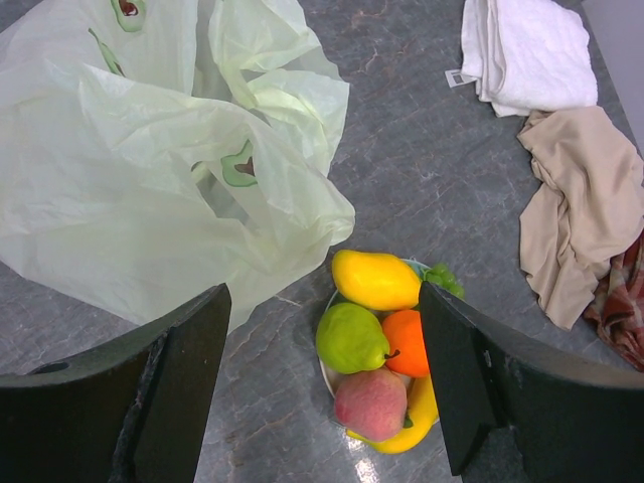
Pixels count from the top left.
Q1. lateral offset of the curved banana seen at column 424, row 410 from the gripper fingers (centimeters)? Format: JSON Count right as positive.
A1. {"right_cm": 10.9}

Q2. The orange seen at column 400, row 327 left of the gripper? Format: JSON
A2. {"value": false}

